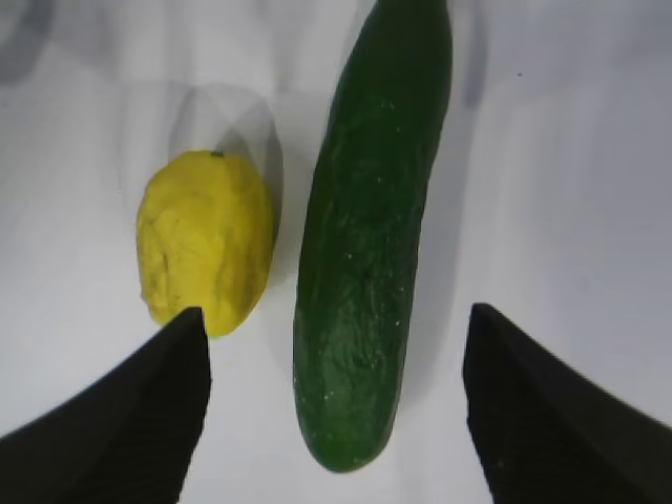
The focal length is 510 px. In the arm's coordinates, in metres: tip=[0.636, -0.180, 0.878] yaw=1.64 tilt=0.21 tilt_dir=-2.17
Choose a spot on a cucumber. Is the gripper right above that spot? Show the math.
Cucumber: at (368, 264)
Going straight down, the gripper lands at: (353, 273)
Error right in the image ≈ 0.004 m
Error up in the image ≈ 0.004 m
Image right, in the arm's axes = (cos(yaw), sin(yaw)) = (cos(1.64), sin(1.64)) = (-0.069, 0.998)
Image up, in the arm's axes = (-sin(yaw), cos(yaw)) = (-0.998, -0.069)
Move = error right * image right + error up * image up = 0.004 * (-0.069, 0.998) + 0.004 * (-0.998, -0.069) = (-0.004, 0.004) m
New position = tip + move = (0.636, -0.180) + (-0.004, 0.004) = (0.632, -0.176) m
Distance to move = sqrt((-0.004)^2 + 0.004^2) = 0.006 m
Lined up (within 0.02 m)? 0.006 < 0.02, so yes
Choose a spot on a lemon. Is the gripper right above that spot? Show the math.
Lemon: at (205, 242)
Going straight down, the gripper lands at: (353, 273)
Error right in the image ≈ -0.047 m
Error up in the image ≈ 0.009 m
Image right, in the arm's axes = (cos(yaw), sin(yaw)) = (cos(1.64), sin(1.64)) = (-0.069, 0.998)
Image up, in the arm's axes = (-sin(yaw), cos(yaw)) = (-0.998, -0.069)
Move = error right * image right + error up * image up = -0.047 * (-0.069, 0.998) + 0.009 * (-0.998, -0.069) = (-0.006, -0.048) m
New position = tip + move = (0.636, -0.180) + (-0.006, -0.048) = (0.630, -0.228) m
Distance to move = sqrt((-0.006)^2 + (-0.048)^2) = 0.048 m
Lined up (within 0.02 m)? 0.048 >= 0.02, so no
